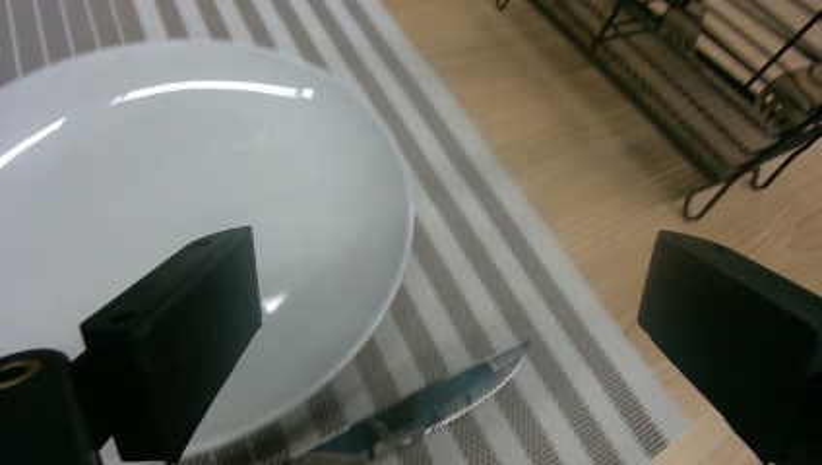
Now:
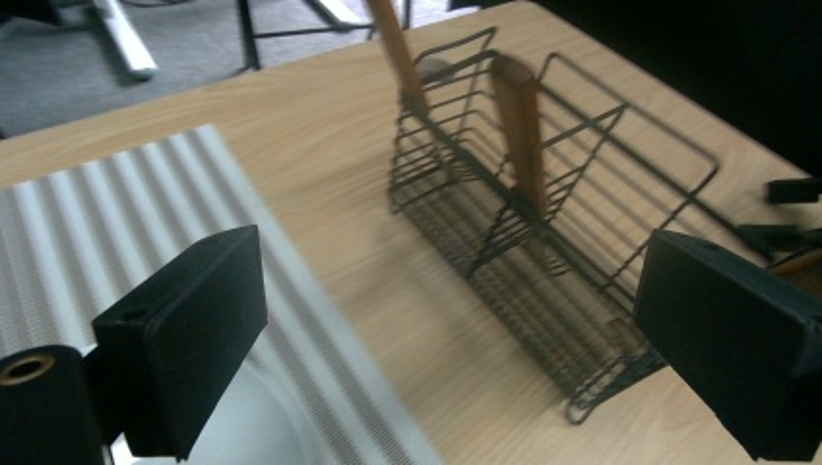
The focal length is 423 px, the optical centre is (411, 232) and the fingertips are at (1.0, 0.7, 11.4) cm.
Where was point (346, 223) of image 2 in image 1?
[447, 8]
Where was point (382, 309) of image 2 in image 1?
[485, 84]
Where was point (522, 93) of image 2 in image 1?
out of view
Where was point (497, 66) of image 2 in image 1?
out of view
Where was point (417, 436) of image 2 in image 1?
[517, 196]
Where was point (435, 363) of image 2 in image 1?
[539, 140]
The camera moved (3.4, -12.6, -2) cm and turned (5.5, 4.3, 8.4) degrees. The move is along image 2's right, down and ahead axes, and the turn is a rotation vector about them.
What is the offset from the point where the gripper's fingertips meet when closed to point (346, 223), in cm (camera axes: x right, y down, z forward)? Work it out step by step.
Same point in image 1: (447, 8)
Lens distortion: small
Corrected for the turn = (447, 8) rotated by (-5.5, -4.3, -8.4) degrees = (386, 57)
Parallax in y = 57 - 223 = -166 px
Pixels from centre = 57 - 232 = -175 px
Depth = (focal length * move down - pixels from centre * move ahead) / parallax = (423 * (-12.6) - (-175) * (-2)) / (-166) = (-5329.8 - 350) / (-166) = -5679.8 / (-166) = 34.2 cm
Right of the camera = (x - centre x) * depth / focal length = (346 - 411) * 34.2 / 423 = -5.3 cm
Down from the camera = (y - centre y) * depth / focal length = (223 - 232) * 34.2 / 423 = -0.7 cm
From the fingertips = (right, down, depth) - fingertips = (-5.3, -0.7, 34.2) - (1.0, 0.7, 11.4) = (-6.3, -1.4, 22.8) cm
Between the fingers? no
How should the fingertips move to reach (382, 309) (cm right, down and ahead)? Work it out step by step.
Same point in image 1: (485, 84)
Lens distortion: small
Corrected for the turn = (485, 84) rotated by (-5.5, -4.3, -8.4) degrees = (432, 123)
Parallax in y = 123 - 309 = -186 px
Pixels from centre = 123 - 232 = -109 px
Depth = (focal length * move down - pixels from centre * move ahead) / parallax = (423 * (-12.6) - (-109) * (-2)) / (-186) = (-5329.8 - 218) / (-186) = -5547.8 / (-186) = 29.8 cm
Right of the camera = (x - centre x) * depth / focal length = (382 - 411) * 29.8 / 423 = -2.0 cm
Down from the camera = (y - centre y) * depth / focal length = (309 - 232) * 29.8 / 423 = 5.4 cm
From the fingertips = (right, down, depth) - fingertips = (-2.0, 5.4, 29.8) - (1.0, 0.7, 11.4) = (-3.0, 4.7, 18.4) cm
Between the fingers? no
